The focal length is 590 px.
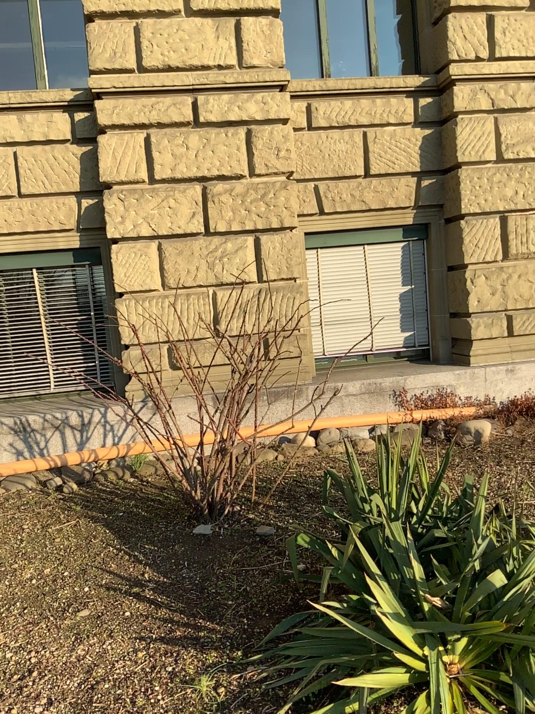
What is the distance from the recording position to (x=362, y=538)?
250 centimetres

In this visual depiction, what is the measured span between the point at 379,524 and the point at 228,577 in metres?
1.02

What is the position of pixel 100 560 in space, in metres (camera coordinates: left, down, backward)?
(0.94, 1.19, -3.34)

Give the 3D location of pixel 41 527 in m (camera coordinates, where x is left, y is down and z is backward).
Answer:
(1.49, 1.18, -3.92)

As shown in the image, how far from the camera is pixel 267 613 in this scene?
270 cm

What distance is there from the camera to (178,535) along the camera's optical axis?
11.9ft

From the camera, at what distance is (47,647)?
2549 millimetres

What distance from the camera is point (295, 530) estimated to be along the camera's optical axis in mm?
3521

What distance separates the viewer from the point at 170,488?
4496mm

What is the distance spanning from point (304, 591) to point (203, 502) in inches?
47.8

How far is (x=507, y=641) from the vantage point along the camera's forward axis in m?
1.86

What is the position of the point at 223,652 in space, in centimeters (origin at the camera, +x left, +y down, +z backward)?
(18, 124, -242)

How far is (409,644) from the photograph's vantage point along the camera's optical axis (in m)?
2.04

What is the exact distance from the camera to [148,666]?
238 cm
